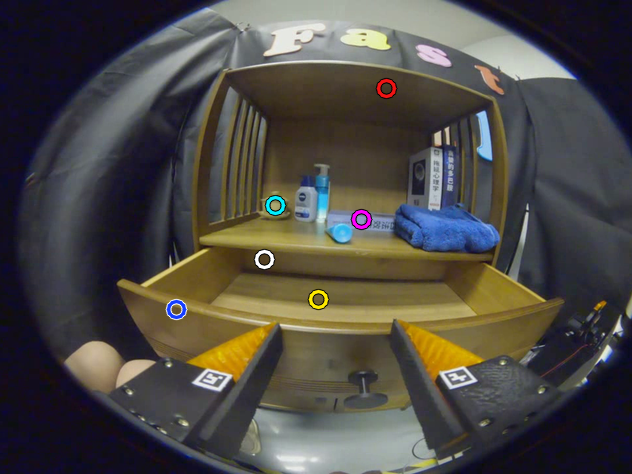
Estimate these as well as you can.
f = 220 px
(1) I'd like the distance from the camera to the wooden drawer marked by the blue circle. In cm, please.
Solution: 15.2
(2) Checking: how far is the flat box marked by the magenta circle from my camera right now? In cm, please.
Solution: 49.7
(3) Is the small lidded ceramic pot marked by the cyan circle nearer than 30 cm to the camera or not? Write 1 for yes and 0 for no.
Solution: 0
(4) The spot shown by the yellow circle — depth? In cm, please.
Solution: 38.2
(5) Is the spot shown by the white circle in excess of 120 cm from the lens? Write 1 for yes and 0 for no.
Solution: 0
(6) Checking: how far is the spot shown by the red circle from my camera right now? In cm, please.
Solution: 34.4
